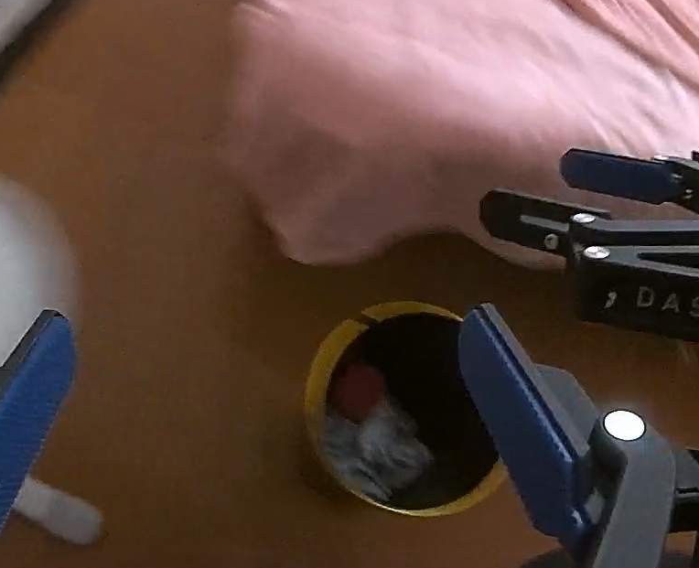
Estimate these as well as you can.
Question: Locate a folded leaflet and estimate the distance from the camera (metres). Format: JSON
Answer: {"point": null, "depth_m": null}

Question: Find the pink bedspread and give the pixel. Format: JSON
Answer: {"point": [515, 12]}

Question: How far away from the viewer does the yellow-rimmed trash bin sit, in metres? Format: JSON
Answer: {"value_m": 0.830}

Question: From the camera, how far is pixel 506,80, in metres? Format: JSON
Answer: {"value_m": 0.612}

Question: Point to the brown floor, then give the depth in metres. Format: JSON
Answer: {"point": [166, 231], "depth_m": 0.918}

